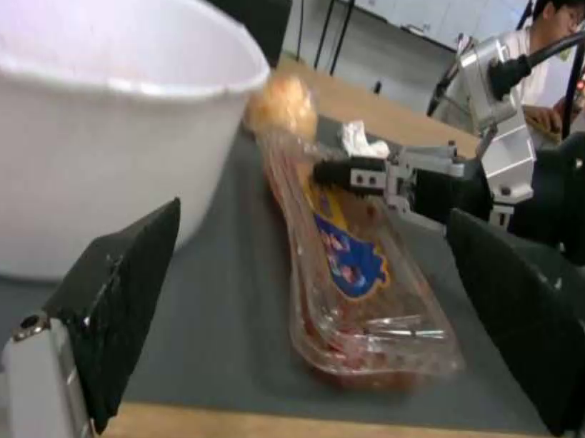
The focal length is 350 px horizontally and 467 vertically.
Input: I want to know how far the crumpled tissue @ (361, 140) is from the camera. Give it in mm. Answer in a sentence.
Output: The camera is 427 millimetres from the crumpled tissue @ (361, 140).
Input: Estimate, in the real 3D scene, the distance from the spot at pixel (471, 399) to the crumpled tissue @ (361, 140). Give it in mm. Answer in a sentence.
Output: It's about 254 millimetres.
Input: how far the spot at pixel (471, 5) from the spot at pixel (223, 232)
Give it in mm. Tell me briefly.
Output: 3350 millimetres
Input: How far off is the spot at pixel (400, 30) from whoever took this picture in mm? Tell me briefly.
Output: Approximately 2948 millimetres.
Input: Which is the more distant of the spot at pixel (471, 399) and the spot at pixel (137, 430)? Answer in a sentence.
Output: The spot at pixel (471, 399) is deeper.
